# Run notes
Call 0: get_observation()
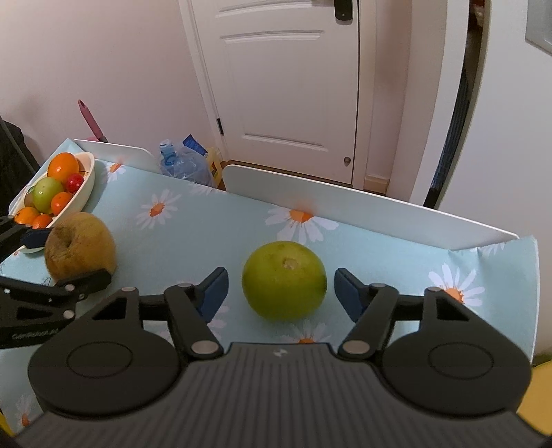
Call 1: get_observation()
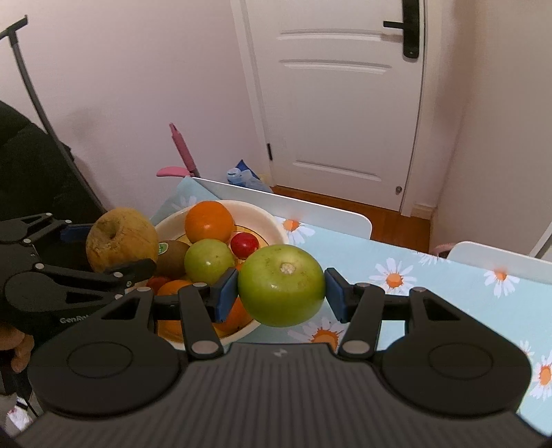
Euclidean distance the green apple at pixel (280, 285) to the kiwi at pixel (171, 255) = 19.9 cm
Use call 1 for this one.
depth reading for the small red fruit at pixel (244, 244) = 28.7 cm
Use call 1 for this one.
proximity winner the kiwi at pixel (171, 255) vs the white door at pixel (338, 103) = the kiwi
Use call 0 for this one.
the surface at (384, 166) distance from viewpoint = 114.4 cm
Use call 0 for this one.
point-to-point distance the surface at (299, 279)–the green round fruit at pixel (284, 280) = 0.8 cm
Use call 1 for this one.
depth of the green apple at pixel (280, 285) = 11.6 cm
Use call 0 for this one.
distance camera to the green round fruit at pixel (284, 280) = 12.2 cm
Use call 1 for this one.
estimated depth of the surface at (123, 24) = 51.5 cm
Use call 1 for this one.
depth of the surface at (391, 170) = 116.9 cm
